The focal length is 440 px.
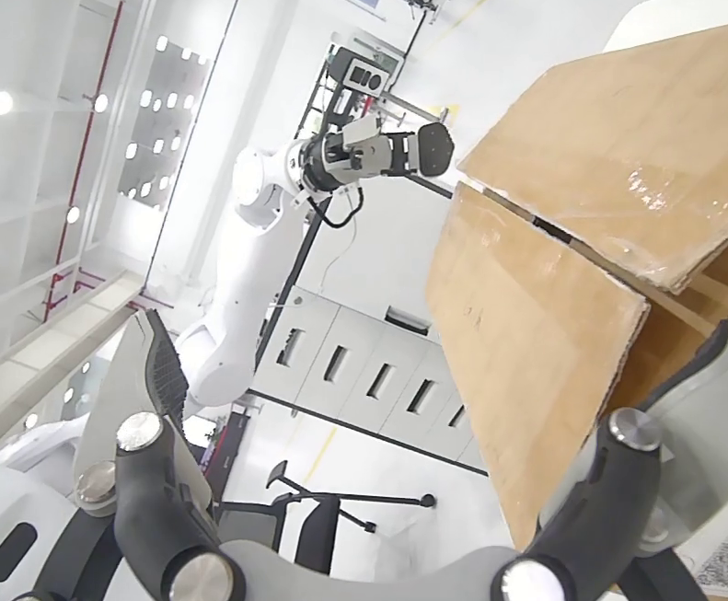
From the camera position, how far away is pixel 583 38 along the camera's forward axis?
2090mm

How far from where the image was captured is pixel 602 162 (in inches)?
8.12

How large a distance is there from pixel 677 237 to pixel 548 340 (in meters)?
0.075

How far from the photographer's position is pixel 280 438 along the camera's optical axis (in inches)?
160.92

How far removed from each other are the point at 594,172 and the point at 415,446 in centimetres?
119.4

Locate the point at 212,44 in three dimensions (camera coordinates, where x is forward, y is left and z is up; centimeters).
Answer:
(516.5, 185.1, 303.0)

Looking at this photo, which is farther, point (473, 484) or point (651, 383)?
point (473, 484)

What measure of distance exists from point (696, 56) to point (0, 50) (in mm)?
4999

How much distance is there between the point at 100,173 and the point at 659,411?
20.551 feet

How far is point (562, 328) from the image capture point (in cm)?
19.1

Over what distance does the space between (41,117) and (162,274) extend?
2526 mm

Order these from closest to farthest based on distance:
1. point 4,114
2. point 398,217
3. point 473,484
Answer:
point 398,217, point 473,484, point 4,114

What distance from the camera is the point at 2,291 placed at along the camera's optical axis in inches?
182.89

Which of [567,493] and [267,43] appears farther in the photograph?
[267,43]

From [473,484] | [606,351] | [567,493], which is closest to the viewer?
[567,493]

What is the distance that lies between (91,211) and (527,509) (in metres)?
6.280

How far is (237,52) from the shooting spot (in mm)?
5182

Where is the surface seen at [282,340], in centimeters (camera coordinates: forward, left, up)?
(111.9, 20.0, -10.9)

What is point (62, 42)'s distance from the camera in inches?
158.14

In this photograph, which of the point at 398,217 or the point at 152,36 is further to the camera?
the point at 152,36

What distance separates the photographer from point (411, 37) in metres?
5.022

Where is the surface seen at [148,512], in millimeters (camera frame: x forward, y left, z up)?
(72, 33, -33)

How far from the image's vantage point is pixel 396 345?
3.787ft
